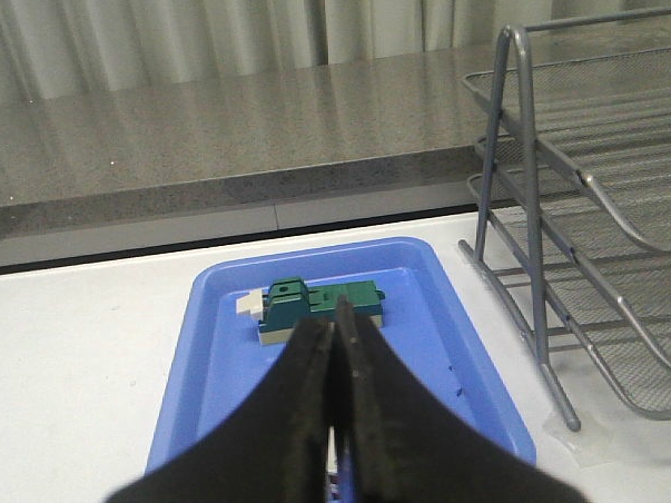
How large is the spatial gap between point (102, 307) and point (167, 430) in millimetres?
261

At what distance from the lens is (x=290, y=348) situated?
0.335 feet

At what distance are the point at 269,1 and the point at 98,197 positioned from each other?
72.1cm

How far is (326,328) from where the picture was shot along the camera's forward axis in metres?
0.113

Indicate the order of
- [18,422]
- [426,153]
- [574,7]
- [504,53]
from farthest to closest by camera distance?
[574,7], [426,153], [18,422], [504,53]

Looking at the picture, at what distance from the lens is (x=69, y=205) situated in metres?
0.678

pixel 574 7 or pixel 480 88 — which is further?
pixel 574 7

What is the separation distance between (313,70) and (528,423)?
0.950 meters

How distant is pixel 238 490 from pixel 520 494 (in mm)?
31

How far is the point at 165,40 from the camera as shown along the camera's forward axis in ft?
3.868

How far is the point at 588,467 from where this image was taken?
0.390 meters

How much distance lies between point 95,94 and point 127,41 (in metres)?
0.137

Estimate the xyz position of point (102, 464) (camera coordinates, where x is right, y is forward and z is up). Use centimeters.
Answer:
(-18.2, 43.8, -16.6)

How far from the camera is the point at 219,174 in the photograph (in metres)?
0.687

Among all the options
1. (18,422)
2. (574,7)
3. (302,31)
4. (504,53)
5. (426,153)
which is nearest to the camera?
(504,53)

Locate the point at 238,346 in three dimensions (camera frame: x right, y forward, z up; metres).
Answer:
(-0.094, 0.535, -0.092)

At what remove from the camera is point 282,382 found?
89mm

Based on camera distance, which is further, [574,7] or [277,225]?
[574,7]

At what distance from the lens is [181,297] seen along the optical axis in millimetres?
627

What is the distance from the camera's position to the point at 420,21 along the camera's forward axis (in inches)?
47.81

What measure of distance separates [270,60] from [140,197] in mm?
681

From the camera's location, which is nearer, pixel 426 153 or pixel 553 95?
pixel 553 95

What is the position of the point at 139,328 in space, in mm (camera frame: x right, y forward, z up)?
(-207, 584, -82)
